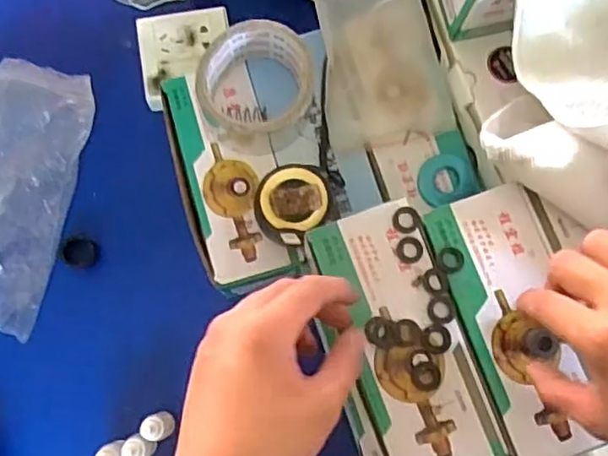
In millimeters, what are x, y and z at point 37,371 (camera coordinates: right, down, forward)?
(-235, 127, 569)

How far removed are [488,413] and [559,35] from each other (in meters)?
0.265

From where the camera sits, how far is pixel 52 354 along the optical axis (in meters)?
0.574

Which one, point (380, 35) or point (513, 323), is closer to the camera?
point (513, 323)

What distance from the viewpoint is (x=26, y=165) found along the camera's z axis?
56.7cm

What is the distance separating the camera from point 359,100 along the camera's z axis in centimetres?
53.7

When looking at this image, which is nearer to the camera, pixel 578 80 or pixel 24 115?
pixel 578 80

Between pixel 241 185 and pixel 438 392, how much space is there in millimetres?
225

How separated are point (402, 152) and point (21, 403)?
0.393m

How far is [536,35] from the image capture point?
450 millimetres

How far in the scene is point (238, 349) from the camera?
32.2 centimetres

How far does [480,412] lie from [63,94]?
43.1 cm

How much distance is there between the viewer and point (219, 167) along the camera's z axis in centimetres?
52.3

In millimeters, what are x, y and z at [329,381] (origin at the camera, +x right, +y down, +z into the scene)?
(13, 79, 333)

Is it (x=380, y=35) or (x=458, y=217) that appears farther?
(x=380, y=35)

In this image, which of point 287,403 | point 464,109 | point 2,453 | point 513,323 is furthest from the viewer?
point 2,453

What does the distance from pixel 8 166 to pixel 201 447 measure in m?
0.366

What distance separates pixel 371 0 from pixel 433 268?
22.9 centimetres

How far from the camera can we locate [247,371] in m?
0.319

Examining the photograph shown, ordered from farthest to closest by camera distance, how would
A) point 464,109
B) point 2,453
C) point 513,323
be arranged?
point 2,453
point 464,109
point 513,323

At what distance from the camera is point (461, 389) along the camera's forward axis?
415 millimetres

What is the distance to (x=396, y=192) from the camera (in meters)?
0.523

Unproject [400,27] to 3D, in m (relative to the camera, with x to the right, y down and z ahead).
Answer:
(0.078, -0.161, 0.518)
